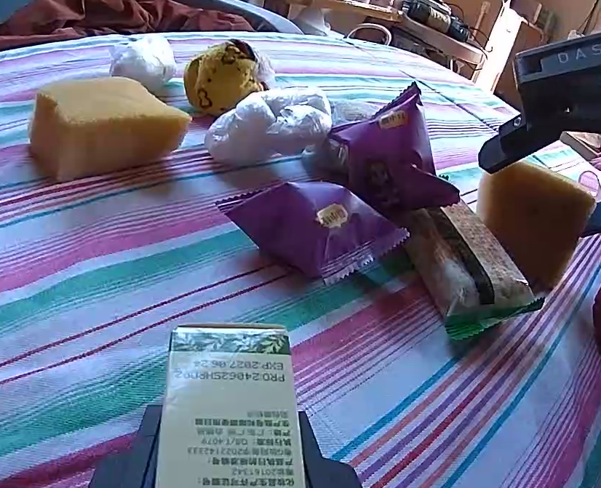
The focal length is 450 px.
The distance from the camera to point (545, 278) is 24.1 centimetres.
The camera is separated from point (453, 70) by 197.5 centimetres.
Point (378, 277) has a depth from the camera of 19.6 centimetres.
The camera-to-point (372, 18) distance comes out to 117.3 centimetres.
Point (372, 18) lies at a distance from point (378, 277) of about 120.0 centimetres.
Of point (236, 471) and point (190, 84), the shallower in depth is point (236, 471).
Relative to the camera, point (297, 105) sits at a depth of 23.1 centimetres.
